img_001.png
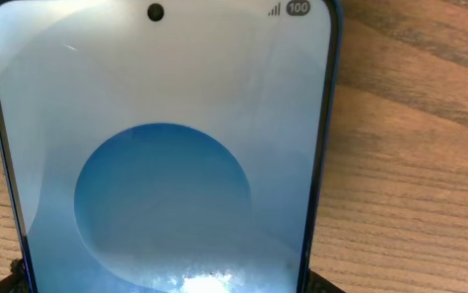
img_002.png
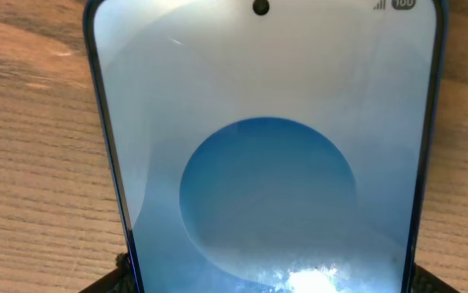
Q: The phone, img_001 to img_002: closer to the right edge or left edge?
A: Right edge
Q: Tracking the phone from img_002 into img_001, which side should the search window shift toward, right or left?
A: Left
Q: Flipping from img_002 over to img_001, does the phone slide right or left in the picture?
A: Left
